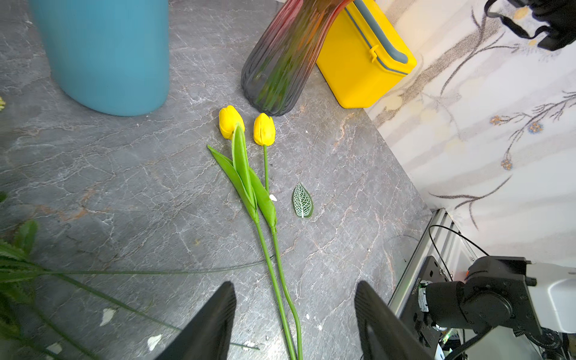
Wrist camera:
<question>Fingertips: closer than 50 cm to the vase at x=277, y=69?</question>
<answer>yes</answer>
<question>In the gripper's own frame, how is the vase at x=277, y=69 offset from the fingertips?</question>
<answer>left by 2.2 cm; up by 8.8 cm; forward by 26.1 cm</answer>
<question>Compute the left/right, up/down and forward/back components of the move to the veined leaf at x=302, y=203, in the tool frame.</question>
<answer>right by 1.6 cm; down by 8.4 cm; forward by 19.8 cm</answer>
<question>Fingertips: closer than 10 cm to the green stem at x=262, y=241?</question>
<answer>no</answer>
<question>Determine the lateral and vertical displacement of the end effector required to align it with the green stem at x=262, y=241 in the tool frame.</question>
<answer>left by 3.6 cm; down by 8.6 cm</answer>
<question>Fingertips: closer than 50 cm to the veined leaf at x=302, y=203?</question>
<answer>yes</answer>
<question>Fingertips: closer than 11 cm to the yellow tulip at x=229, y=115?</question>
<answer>no</answer>
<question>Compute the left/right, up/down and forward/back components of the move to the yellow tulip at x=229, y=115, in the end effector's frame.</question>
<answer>left by 8.5 cm; up by 3.6 cm; forward by 21.3 cm</answer>
